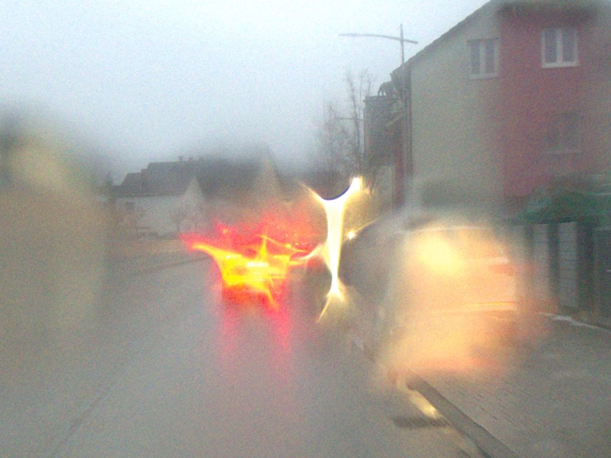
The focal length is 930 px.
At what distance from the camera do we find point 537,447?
6.99 m

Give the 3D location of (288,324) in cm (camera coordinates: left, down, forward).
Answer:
(41, 222, 2265)

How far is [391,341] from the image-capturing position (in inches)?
547

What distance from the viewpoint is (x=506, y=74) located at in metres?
32.1

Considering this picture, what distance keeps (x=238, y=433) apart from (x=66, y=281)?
1927 cm

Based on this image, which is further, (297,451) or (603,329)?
(603,329)

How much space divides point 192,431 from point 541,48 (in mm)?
26992

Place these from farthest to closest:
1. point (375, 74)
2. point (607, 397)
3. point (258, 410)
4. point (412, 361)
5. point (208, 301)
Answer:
1. point (375, 74)
2. point (208, 301)
3. point (412, 361)
4. point (607, 397)
5. point (258, 410)

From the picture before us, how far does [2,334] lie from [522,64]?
2252 centimetres

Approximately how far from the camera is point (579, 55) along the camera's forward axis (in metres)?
31.2

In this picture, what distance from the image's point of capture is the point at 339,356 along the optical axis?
1257 cm

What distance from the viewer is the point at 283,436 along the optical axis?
7326mm

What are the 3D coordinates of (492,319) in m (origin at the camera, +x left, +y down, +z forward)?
(-2.57, 1.20, 13.10)

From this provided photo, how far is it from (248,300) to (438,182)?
43.1 ft

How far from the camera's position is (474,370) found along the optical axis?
428 inches

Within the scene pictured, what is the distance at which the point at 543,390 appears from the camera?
9.33m

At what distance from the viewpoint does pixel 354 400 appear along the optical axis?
29.8ft

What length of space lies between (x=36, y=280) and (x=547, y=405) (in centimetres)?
1688

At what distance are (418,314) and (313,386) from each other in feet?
11.7

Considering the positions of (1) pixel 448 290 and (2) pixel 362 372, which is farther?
(1) pixel 448 290

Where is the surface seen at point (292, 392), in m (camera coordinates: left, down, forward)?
(0.14, 1.59, 9.50)

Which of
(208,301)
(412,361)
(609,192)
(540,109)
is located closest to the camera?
(412,361)

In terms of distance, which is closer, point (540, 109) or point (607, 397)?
point (607, 397)
